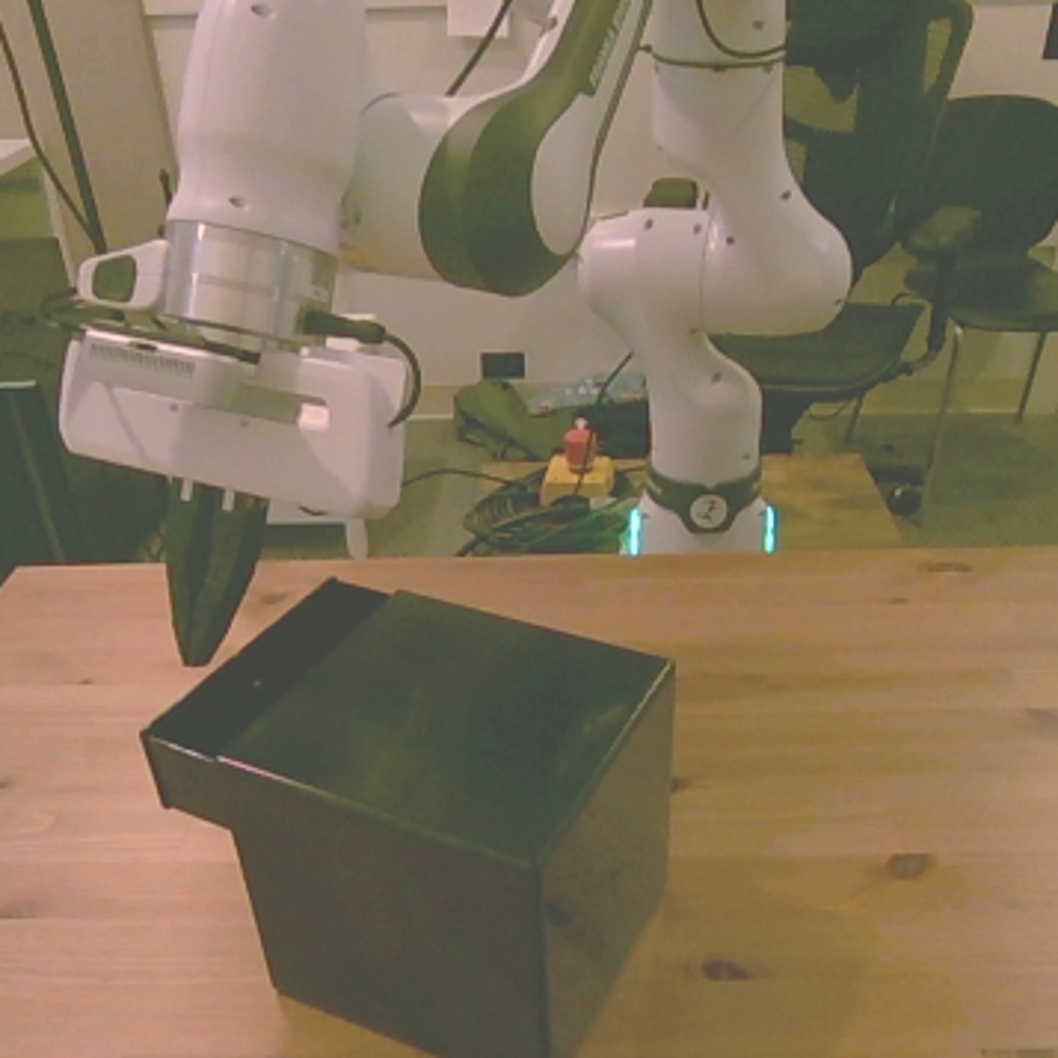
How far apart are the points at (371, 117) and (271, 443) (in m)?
0.18
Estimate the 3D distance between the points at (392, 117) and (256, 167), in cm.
9.3
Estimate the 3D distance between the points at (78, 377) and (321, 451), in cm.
15.5
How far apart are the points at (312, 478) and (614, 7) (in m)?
0.31
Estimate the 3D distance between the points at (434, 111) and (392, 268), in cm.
8.4
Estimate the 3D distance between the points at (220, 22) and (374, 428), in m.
0.20
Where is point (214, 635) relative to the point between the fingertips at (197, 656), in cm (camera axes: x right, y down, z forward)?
1.2, -1.1, -0.7
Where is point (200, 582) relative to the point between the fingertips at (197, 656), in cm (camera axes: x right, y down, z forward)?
0.7, -3.9, -1.8
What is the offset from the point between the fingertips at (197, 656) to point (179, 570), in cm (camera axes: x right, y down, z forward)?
-0.5, -4.6, -1.4
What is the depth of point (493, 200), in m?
0.57
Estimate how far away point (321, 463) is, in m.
0.57
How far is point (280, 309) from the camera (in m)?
0.56
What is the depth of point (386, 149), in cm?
59.5
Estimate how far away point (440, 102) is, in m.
0.60
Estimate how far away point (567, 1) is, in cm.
62.3
